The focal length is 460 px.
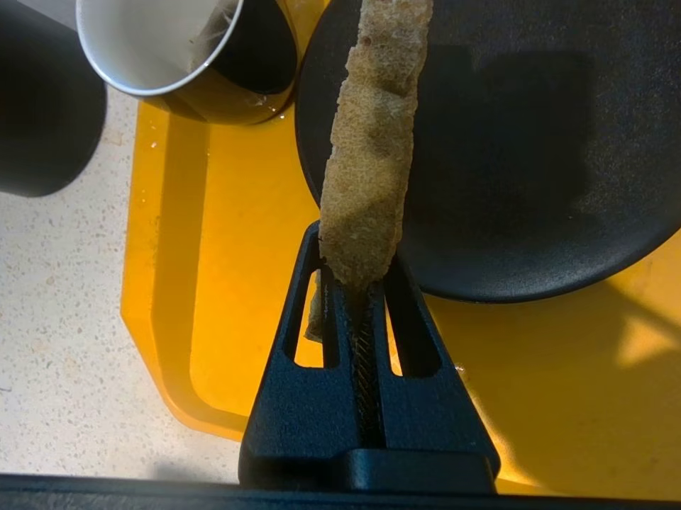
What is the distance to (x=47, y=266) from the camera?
325mm

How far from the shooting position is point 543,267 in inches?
9.08

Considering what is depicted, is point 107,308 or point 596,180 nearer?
point 596,180

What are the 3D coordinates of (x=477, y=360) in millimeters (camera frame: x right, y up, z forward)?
(72, -57, 251)

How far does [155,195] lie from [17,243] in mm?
152

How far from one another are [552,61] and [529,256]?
97 millimetres

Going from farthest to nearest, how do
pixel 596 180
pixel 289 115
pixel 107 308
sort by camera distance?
pixel 107 308 → pixel 289 115 → pixel 596 180

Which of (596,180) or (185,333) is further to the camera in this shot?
(185,333)

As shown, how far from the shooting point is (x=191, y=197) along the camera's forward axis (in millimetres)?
286

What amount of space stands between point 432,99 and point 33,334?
0.326 m

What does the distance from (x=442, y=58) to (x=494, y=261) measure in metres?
0.111

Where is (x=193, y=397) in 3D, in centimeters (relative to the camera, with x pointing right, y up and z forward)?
(-9.6, -9.2, 29.1)

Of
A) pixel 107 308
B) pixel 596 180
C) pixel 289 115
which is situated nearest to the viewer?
pixel 596 180

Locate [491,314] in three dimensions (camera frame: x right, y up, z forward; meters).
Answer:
(0.079, -0.031, 0.250)

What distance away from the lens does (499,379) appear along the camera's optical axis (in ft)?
0.815

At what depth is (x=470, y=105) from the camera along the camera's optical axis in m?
0.246

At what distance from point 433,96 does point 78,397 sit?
1.025ft

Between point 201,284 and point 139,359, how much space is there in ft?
0.237

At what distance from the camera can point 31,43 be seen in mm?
267

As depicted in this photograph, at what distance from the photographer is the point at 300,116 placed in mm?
257

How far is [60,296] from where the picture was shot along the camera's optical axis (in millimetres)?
322

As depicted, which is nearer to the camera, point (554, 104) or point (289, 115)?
point (554, 104)

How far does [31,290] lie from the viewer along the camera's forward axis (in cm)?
32.9
